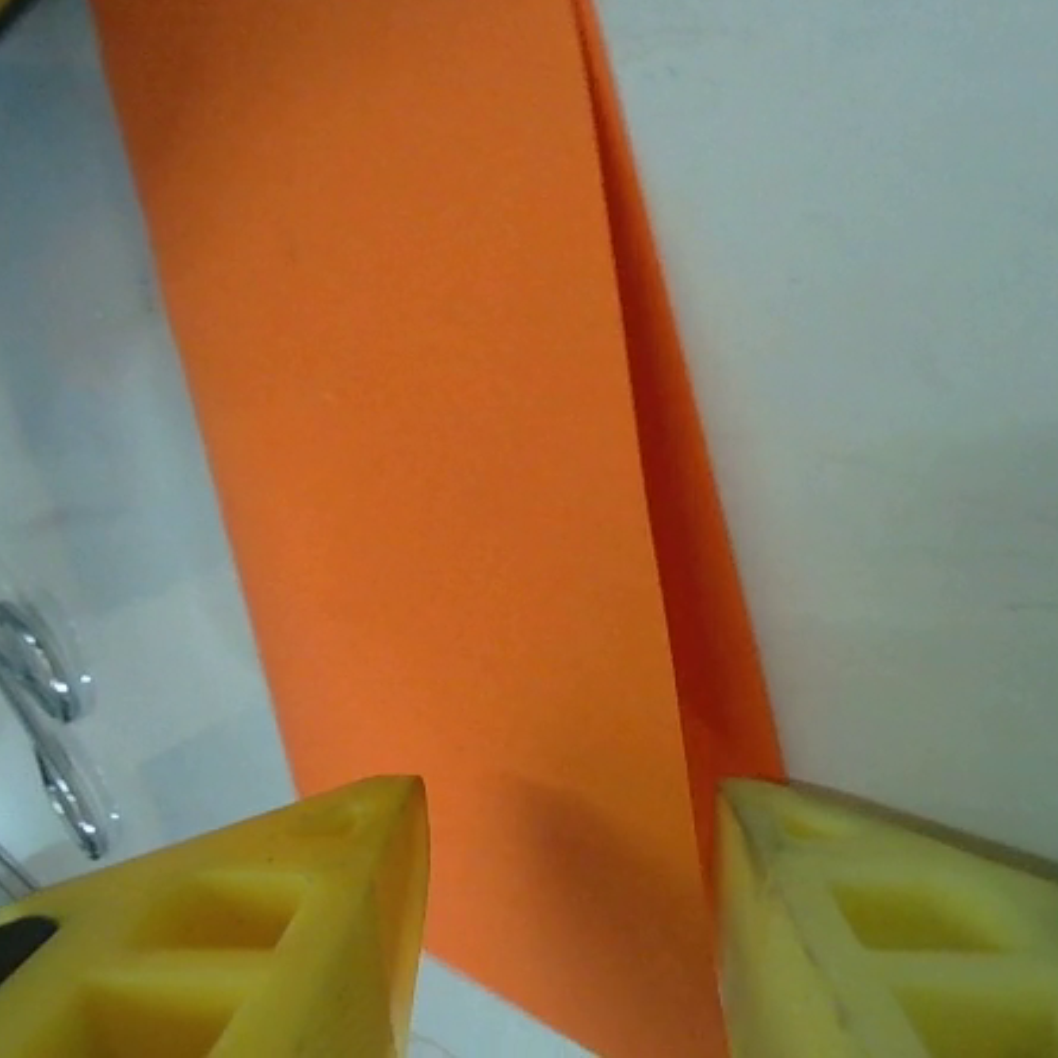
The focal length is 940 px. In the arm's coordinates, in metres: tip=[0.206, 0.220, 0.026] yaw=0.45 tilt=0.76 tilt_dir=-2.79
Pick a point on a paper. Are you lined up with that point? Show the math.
Paper: pixel (395, 345)
Where the gripper would land, going straight down: (665, 749)
Gap right in the picture: about -0.045 m
Gap up in the picture: about 0.038 m
Picture right, in the arm's axes = (cos(yaw), sin(yaw)) = (cos(0.45), sin(0.45)) = (0.900, 0.435)
Picture up, in the arm's axes = (-sin(yaw), cos(yaw)) = (-0.435, 0.900)
Move = gap right * picture right + gap up * picture up = -0.045 * (0.900, 0.435) + 0.038 * (-0.435, 0.900) = (-0.057, 0.015) m
Goal = tip + move = (0.206, 0.220) + (-0.057, 0.015) = (0.149, 0.235) m
Length of the move = sqrt((-0.057)^2 + 0.015^2) = 0.059 m
Lined up (within 0.02 m)? 0.059 >= 0.02, so no
